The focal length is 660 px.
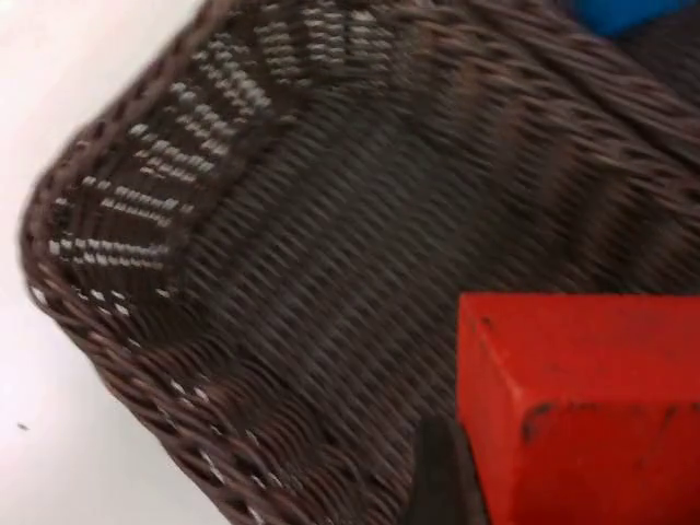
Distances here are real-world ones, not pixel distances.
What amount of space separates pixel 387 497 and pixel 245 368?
0.077 metres

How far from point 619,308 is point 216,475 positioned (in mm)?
166

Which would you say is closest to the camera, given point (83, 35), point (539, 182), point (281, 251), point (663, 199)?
point (663, 199)

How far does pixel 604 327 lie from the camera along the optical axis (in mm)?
96

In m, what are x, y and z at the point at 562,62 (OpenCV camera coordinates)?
(0.075, -0.077, 0.237)

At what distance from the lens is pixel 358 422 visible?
0.894 feet

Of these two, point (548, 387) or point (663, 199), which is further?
point (663, 199)

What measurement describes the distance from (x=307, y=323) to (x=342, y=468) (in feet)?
0.202

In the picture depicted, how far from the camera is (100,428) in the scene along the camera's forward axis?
11.85 inches

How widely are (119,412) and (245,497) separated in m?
0.103

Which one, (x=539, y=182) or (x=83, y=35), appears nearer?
(x=539, y=182)

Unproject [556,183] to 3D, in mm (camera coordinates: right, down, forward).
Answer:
(80, -38, 259)

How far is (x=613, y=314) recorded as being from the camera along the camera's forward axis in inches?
3.95

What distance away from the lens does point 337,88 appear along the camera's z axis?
0.304 metres

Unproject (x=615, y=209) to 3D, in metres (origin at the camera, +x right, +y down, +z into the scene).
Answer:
(0.097, -0.026, 0.245)

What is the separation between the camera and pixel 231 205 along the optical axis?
30.0 cm

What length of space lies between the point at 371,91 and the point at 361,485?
0.558 feet

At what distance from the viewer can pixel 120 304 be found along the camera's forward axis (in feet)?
0.866

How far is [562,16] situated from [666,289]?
107 mm

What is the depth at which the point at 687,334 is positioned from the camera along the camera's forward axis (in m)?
0.093

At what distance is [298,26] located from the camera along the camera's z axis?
0.282 m

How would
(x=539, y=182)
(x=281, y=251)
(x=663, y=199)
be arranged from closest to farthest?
1. (x=663, y=199)
2. (x=539, y=182)
3. (x=281, y=251)

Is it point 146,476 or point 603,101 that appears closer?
point 603,101
